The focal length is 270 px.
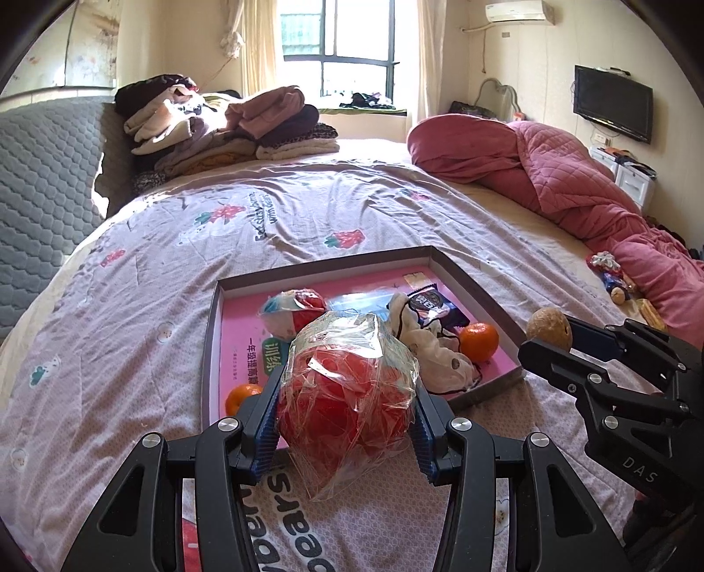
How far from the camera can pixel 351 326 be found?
9.3 cm

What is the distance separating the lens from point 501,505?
13.7 centimetres

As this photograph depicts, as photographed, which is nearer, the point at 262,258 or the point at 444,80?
the point at 262,258

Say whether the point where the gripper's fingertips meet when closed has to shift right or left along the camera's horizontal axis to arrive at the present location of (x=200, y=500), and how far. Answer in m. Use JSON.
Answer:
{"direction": "left", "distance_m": 0.035}

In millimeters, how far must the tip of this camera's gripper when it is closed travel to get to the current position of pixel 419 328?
87

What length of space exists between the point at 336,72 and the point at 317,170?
297.8cm

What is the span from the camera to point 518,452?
63 millimetres

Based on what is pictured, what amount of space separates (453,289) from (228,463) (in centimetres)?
33.2

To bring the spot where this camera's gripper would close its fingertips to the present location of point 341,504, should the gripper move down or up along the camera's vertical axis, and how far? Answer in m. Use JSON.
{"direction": "down", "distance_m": 0.106}

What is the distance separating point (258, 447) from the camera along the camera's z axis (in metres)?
0.069

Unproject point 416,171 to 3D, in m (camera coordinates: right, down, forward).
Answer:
(0.196, -0.370, 0.694)

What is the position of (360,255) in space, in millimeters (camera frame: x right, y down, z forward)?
(16, -62, 357)

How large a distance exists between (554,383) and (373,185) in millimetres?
649

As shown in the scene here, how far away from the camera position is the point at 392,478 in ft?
0.540

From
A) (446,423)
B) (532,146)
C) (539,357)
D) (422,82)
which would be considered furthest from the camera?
(422,82)

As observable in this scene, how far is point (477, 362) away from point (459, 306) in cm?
9.5

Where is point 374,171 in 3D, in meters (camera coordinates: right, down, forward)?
(0.081, -0.396, 0.756)

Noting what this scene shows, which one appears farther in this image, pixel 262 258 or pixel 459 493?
pixel 262 258

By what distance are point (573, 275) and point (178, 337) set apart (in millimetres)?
635

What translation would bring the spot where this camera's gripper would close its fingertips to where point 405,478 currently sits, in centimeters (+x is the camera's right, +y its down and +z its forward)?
(4.2, 9.4, 3.4)

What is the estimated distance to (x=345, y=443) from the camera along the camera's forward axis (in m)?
0.066

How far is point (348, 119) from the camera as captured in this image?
2375 millimetres

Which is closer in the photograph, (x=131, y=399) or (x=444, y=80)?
(x=131, y=399)

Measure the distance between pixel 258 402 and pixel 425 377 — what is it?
0.137 m

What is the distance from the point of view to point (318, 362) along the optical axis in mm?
80

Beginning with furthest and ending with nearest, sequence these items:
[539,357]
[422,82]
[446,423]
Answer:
1. [422,82]
2. [539,357]
3. [446,423]

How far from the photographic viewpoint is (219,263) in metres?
0.385
